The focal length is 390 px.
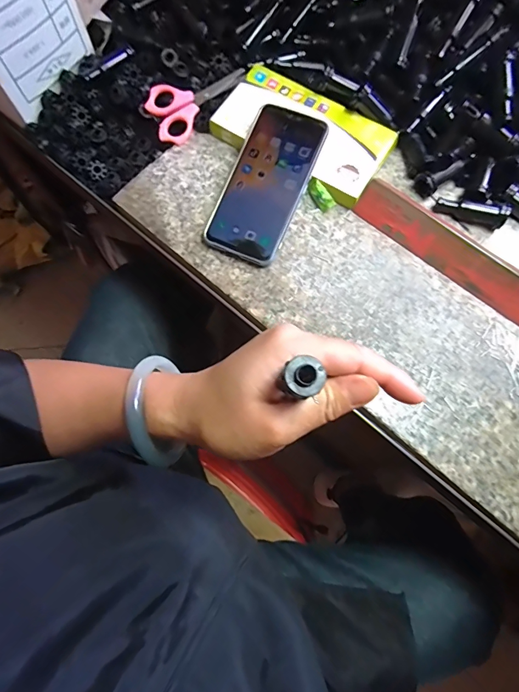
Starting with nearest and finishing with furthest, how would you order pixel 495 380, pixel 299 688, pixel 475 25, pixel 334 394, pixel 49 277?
pixel 334 394 → pixel 299 688 → pixel 495 380 → pixel 475 25 → pixel 49 277

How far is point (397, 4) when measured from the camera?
0.414m

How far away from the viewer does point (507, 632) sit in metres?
0.947

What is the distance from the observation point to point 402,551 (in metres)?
0.489

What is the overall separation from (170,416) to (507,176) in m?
0.392

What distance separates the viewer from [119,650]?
0.685 feet

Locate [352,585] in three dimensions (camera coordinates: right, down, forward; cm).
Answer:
(10.6, 27.4, 44.4)

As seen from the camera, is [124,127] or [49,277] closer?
[124,127]

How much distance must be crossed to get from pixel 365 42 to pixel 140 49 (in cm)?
24.7

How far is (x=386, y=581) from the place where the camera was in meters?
0.444

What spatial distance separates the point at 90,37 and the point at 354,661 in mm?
744

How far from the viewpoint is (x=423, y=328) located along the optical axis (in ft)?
1.206

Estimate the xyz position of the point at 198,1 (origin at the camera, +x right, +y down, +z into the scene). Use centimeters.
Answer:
(-6.8, -38.1, 42.8)

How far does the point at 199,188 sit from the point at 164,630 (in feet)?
1.245

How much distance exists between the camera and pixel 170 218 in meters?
0.399

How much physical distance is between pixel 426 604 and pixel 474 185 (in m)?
0.444

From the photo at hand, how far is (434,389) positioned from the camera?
352 millimetres

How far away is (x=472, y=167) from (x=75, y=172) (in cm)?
42.2

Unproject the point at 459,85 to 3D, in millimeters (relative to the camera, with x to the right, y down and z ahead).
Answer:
(206, -268, 399)

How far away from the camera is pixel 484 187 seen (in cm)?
38.7

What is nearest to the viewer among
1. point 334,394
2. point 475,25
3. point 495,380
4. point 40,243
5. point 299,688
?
point 334,394

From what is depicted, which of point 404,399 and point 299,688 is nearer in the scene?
point 404,399
